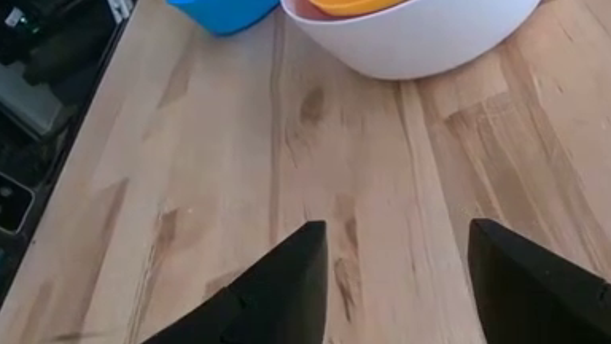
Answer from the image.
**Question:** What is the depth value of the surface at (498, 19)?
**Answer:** Approx. 9.5 in.

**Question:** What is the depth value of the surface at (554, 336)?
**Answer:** Approx. 2.7 in.

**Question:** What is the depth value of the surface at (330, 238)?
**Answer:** Approx. 9.8 in.

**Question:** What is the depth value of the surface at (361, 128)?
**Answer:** Approx. 11.2 in.

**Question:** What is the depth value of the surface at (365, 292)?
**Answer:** Approx. 8.7 in.

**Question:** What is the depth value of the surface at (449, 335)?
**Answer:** Approx. 7.5 in.

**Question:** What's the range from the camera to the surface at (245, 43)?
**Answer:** Approx. 16.7 in.

